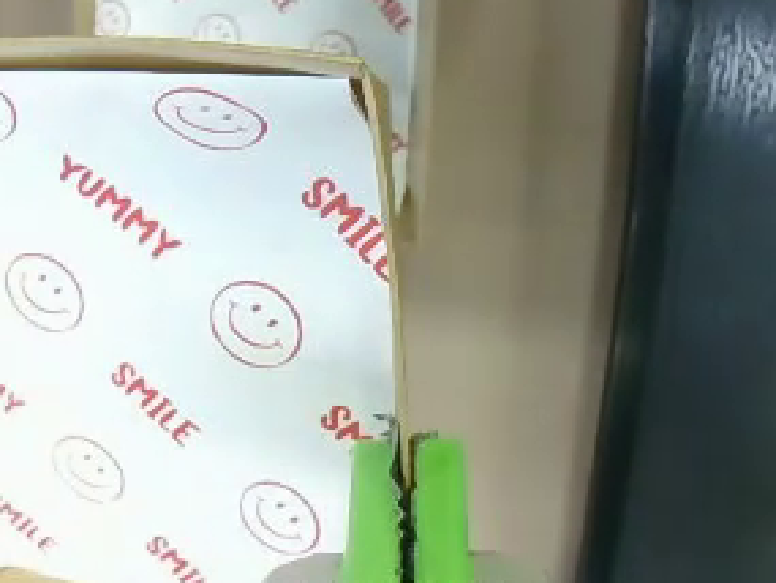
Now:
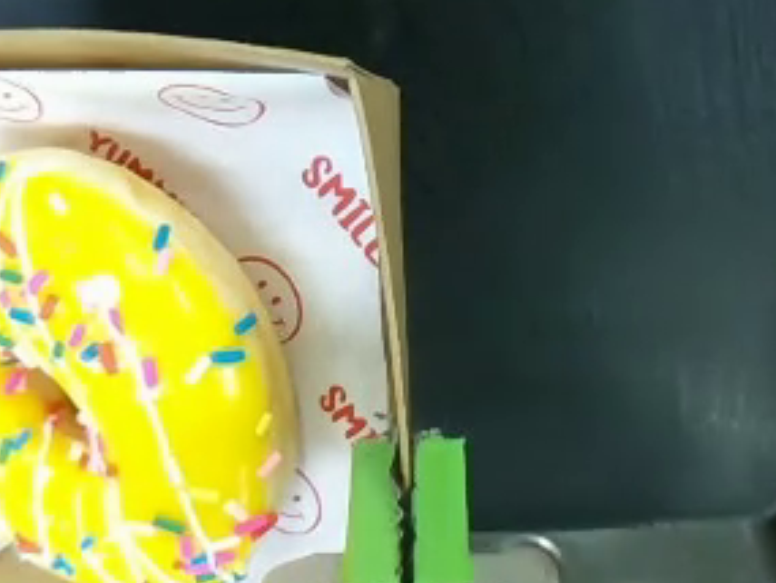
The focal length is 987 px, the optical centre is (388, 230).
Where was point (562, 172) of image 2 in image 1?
out of view
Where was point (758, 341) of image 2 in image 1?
out of view
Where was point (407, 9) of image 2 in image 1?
out of view
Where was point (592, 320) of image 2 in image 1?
out of view
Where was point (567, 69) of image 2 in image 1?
out of view
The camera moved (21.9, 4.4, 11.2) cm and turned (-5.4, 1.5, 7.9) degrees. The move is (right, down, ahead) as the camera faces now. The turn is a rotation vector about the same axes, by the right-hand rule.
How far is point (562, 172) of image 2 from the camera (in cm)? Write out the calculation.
In image 1: out of view, so can't triangulate
Depth ≈ 26.5 cm
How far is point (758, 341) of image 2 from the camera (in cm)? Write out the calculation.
In image 1: out of view, so can't triangulate
Depth ≈ 28.0 cm
